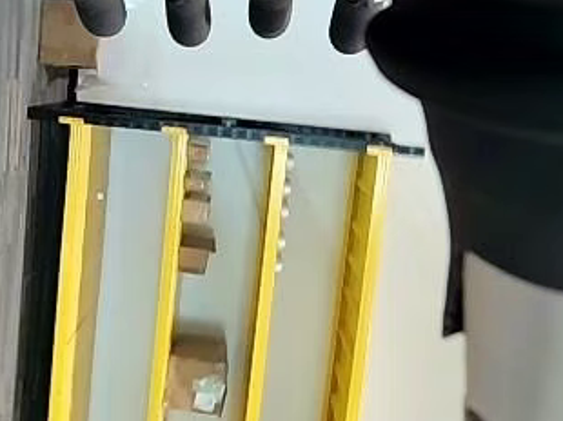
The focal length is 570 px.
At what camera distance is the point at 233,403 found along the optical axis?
1559 mm

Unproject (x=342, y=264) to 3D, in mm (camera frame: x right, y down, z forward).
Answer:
(160, 143, 1603)

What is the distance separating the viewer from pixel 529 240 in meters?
0.065

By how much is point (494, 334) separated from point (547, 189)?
2.2cm

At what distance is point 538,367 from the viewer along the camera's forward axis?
0.233 feet

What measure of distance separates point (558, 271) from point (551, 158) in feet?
0.042

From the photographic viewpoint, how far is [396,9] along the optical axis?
0.067m

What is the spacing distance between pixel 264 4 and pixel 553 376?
0.473 ft

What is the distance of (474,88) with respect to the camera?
5.9cm

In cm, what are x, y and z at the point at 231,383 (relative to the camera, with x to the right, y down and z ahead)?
(-14.0, 46.2, 156.6)

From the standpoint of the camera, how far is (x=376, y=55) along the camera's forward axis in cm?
7.0

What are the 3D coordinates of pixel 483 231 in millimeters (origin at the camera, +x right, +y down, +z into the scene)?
(23, 2, 69)

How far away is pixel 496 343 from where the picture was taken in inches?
2.93

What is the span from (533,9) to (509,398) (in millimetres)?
47

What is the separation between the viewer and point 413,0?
0.063 m

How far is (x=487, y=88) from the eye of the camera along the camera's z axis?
0.058m

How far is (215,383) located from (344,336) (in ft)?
1.181
